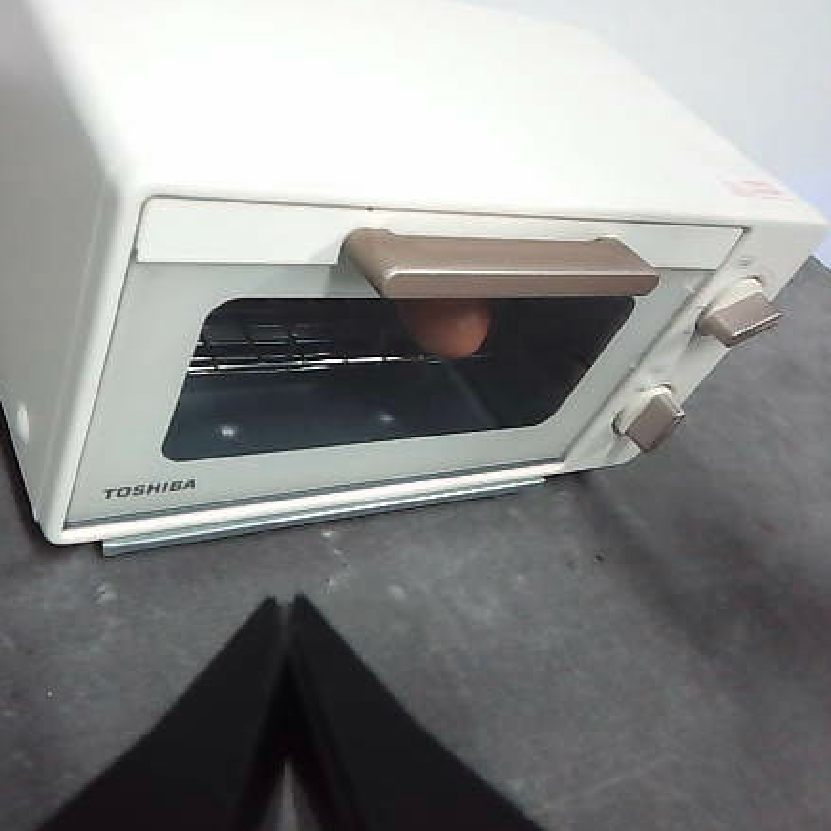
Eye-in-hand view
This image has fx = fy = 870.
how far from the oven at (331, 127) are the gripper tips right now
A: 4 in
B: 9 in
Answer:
B
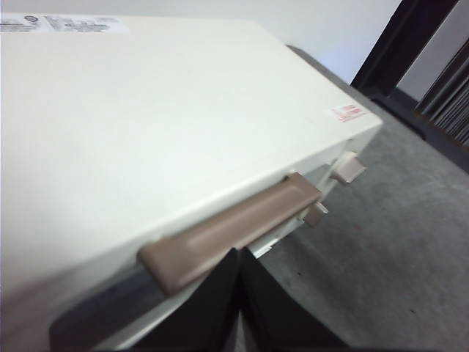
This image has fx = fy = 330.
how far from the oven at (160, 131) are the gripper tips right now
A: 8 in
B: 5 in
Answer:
B
